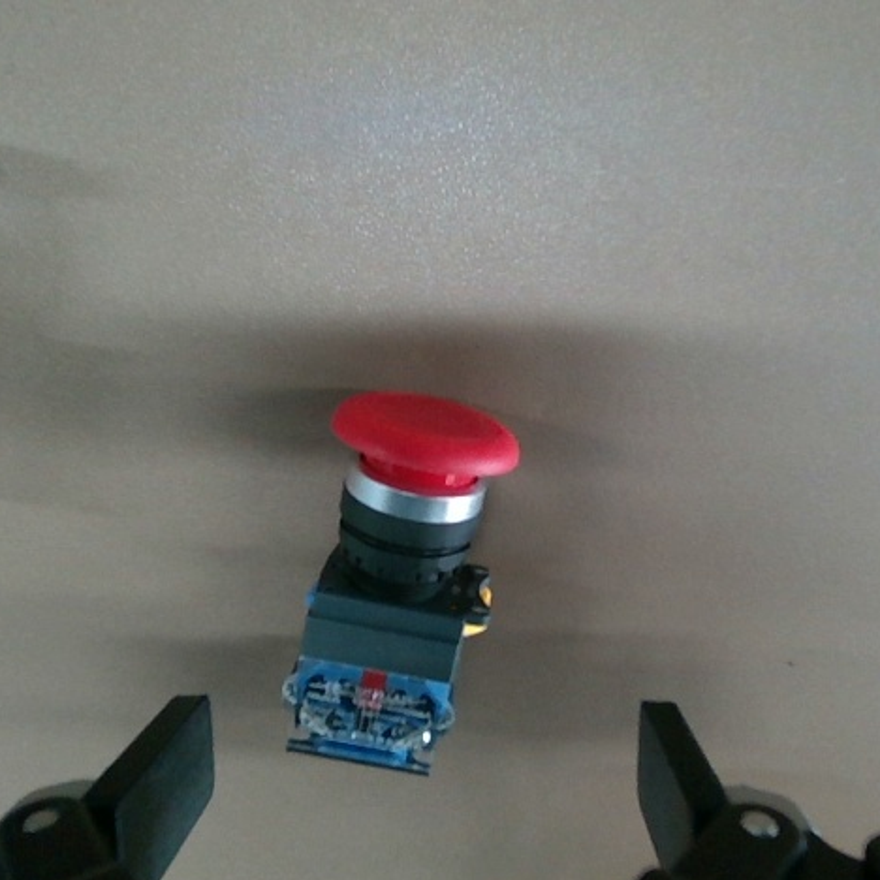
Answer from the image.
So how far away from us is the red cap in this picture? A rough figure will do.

0.14m.

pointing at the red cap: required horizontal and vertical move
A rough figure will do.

Left: 0.00m / up: 0.06m.

